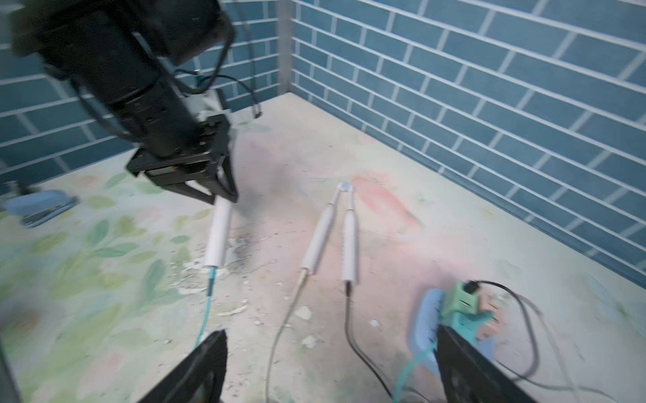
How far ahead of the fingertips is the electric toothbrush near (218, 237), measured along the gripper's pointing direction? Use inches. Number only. 7.1
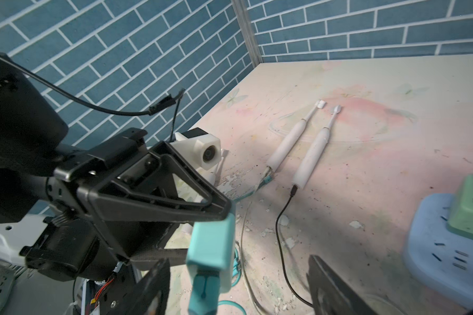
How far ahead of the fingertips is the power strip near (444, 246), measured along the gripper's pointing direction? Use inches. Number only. 2.5
